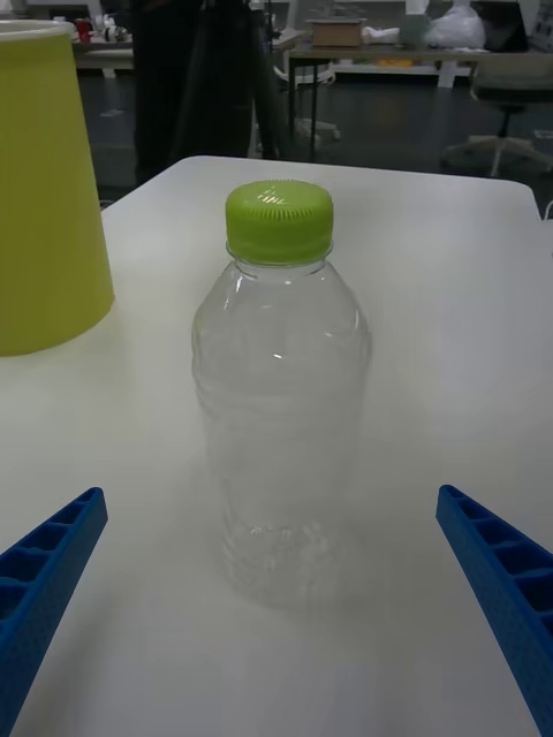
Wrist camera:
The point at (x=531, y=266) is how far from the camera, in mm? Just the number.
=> 518
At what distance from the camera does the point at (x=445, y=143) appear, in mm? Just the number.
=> 3612
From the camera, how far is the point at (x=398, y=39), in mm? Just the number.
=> 2323
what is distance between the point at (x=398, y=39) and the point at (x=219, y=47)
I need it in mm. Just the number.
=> 1649
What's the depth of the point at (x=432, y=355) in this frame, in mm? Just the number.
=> 397
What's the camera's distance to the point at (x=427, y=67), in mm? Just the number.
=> 5397
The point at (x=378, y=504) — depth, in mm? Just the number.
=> 284
